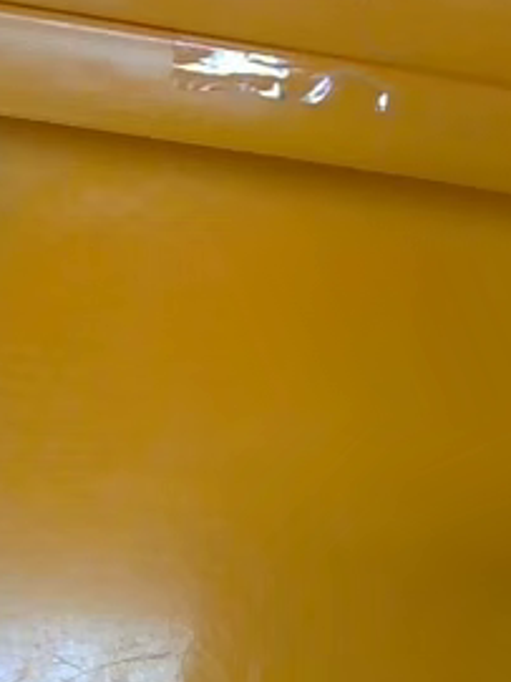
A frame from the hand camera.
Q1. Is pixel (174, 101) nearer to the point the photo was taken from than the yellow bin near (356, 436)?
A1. Yes

